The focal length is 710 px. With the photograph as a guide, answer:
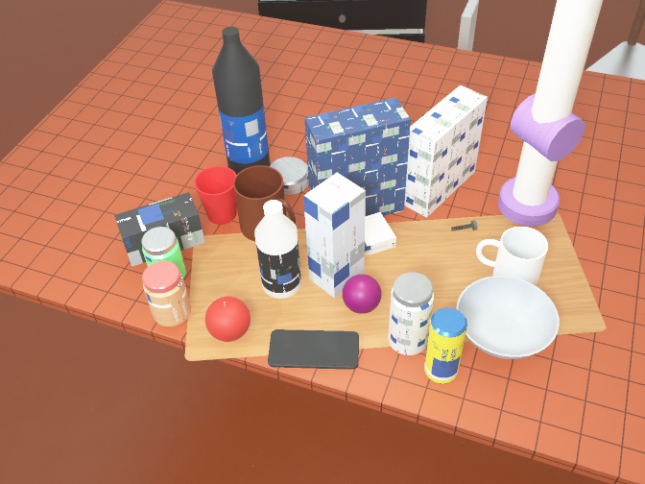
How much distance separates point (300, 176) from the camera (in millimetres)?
1404

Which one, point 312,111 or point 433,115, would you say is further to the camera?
point 312,111

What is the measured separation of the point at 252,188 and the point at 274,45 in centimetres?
59.2

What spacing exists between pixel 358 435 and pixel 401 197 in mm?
826

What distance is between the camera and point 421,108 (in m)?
1.598

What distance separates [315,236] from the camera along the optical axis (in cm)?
116.5

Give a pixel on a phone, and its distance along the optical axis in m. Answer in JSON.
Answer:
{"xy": [314, 349], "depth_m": 1.159}

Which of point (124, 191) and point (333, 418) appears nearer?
point (124, 191)

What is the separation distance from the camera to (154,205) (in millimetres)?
1298

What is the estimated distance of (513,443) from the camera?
3.438 feet

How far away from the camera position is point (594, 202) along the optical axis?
137.9 centimetres

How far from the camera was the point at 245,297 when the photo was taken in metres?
1.247

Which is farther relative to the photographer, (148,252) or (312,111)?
(312,111)

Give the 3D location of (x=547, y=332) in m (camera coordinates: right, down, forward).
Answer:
(0.360, 0.145, 1.142)

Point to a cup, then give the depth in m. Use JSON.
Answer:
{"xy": [220, 203], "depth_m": 1.317}

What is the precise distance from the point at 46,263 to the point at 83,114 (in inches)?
17.79

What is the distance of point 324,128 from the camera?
120.7 centimetres

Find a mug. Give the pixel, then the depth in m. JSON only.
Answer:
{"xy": [518, 247], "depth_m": 1.251}

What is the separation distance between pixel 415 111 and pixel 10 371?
4.588 ft

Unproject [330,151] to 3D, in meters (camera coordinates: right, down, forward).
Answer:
(0.014, -0.154, 1.212)
